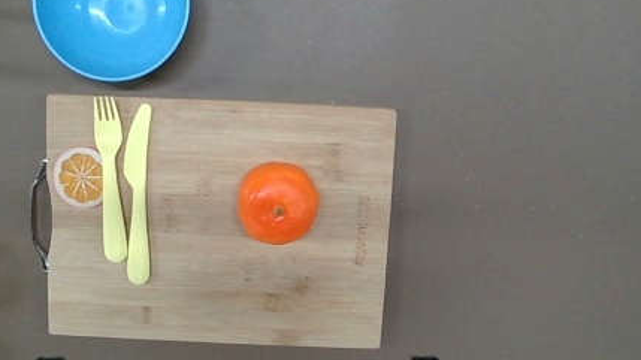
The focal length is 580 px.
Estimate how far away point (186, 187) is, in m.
0.553
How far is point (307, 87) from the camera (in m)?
0.558
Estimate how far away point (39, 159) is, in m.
0.566
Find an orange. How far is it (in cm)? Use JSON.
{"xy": [277, 190], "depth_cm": 49.8}
